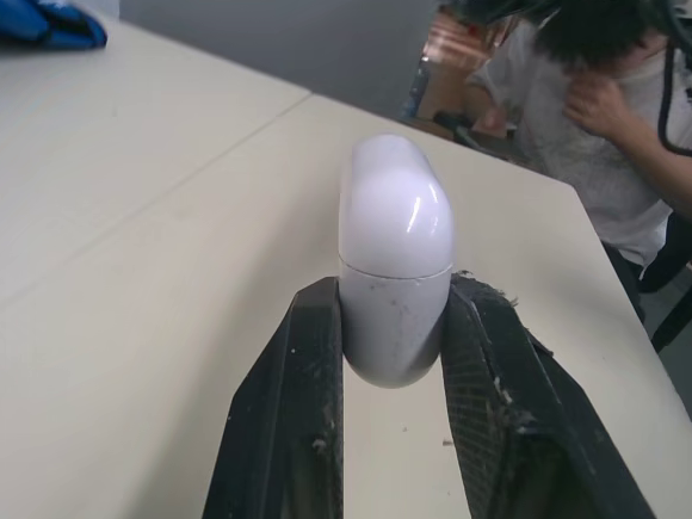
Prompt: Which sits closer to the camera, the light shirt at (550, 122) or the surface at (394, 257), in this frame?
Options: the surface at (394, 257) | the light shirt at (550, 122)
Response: the surface at (394, 257)

